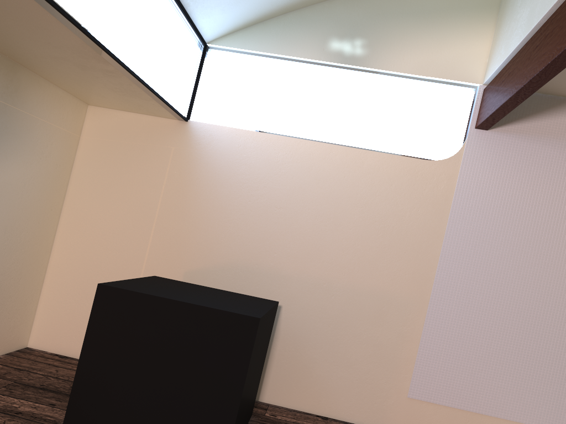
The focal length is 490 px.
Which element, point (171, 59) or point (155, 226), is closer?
point (171, 59)

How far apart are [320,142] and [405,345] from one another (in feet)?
5.20

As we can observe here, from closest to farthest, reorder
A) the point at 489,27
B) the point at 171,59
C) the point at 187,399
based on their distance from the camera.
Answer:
the point at 187,399 → the point at 171,59 → the point at 489,27

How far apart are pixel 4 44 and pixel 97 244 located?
155cm

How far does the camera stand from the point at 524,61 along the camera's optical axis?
2.67 metres

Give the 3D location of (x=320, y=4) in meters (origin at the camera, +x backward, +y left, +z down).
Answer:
(-3.69, -0.28, -1.72)

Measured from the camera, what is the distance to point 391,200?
349 cm

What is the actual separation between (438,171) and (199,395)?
2206 mm

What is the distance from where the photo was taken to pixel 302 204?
3560 millimetres

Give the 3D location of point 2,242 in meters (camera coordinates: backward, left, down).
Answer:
(-3.18, 1.82, 0.07)

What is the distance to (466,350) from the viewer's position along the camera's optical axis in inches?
134

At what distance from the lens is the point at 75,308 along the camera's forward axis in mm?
3712

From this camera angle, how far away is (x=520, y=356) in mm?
3360

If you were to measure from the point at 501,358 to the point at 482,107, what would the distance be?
1.73 metres

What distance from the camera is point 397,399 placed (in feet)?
11.3

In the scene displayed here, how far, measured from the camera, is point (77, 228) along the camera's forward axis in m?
3.73

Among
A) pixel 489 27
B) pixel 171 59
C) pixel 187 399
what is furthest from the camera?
pixel 489 27

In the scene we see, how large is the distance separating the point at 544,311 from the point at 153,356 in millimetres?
2588

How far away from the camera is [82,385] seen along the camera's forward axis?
8.32 feet

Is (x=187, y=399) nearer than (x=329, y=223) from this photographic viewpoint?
Yes

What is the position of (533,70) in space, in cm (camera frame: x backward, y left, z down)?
(-246, -126, -81)

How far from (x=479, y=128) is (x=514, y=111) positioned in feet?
0.89
